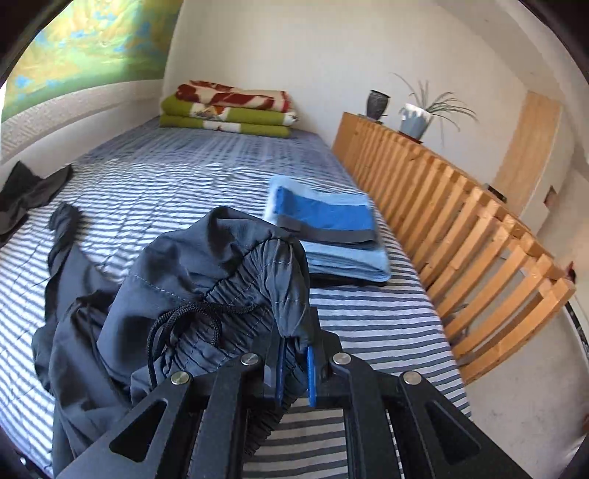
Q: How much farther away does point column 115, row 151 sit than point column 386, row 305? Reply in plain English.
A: Subtracting the depth of point column 386, row 305 from that of point column 115, row 151 gives 324 mm.
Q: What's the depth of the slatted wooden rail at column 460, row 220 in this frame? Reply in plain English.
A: The slatted wooden rail at column 460, row 220 lies at roughly 396 mm from the camera.
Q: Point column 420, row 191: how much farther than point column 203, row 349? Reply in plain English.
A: The camera's distance to point column 420, row 191 is greater than its distance to point column 203, row 349 by 409 mm.
